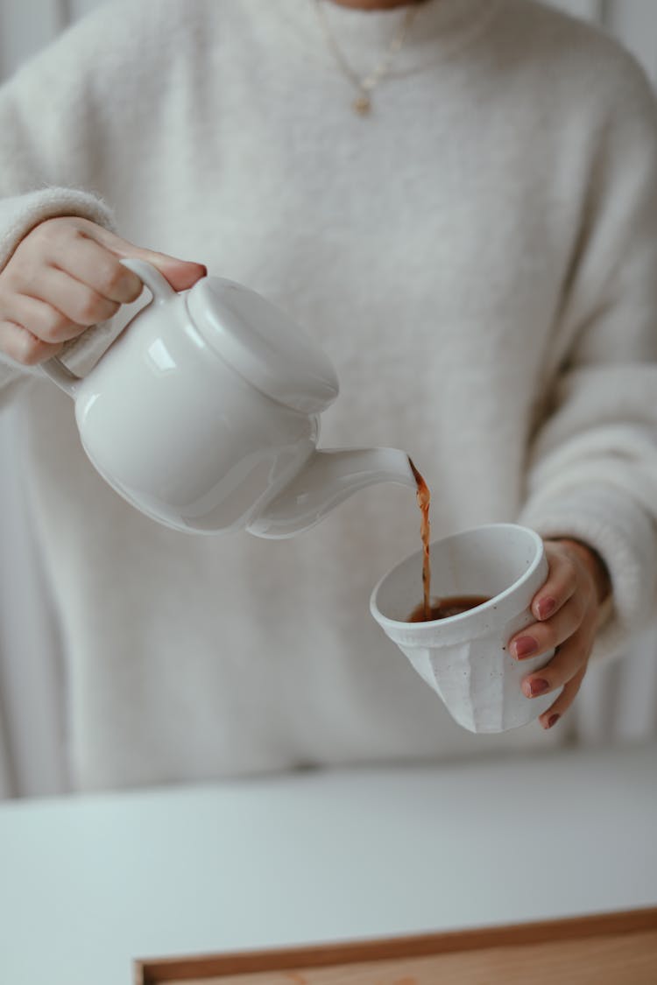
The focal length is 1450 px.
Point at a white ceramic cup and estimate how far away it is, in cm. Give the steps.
Location: (473, 631)
Endpoints: (461, 533), (483, 730)
Span in pixels = √((483 - 461)² + (730 - 533)²) = 198 px
Real span ≈ 10.0 cm
Depth = focal length · real span / span in pixels = 1450 · 10.0 / 198 = 73.2 cm
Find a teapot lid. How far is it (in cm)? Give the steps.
Location: (263, 344)
Endpoints: (194, 284), (330, 403)
Span in pixels = √((330 - 194)² + (403 - 284)²) = 181 px
Real span ≈ 8.0 cm
Depth = focal length · real span / span in pixels = 1450 · 8.0 / 181 = 64.1 cm
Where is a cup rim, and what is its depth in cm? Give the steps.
Location: (468, 612)
Endpoints: (373, 615), (540, 543)
Span in pixels = √((540 - 373)² + (615 - 543)²) = 182 px
Real span ≈ 8.7 cm
Depth = focal length · real span / span in pixels = 1450 · 8.7 / 182 = 69.3 cm
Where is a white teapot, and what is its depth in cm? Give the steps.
Location: (219, 414)
Endpoints: (50, 361), (413, 485)
Span in pixels = √((413 - 50)² + (485 - 361)²) = 384 px
Real span ≈ 17.2 cm
Depth = focal length · real span / span in pixels = 1450 · 17.2 / 384 = 64.9 cm
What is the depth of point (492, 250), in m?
0.99
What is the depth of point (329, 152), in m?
0.97
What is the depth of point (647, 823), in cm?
98.0
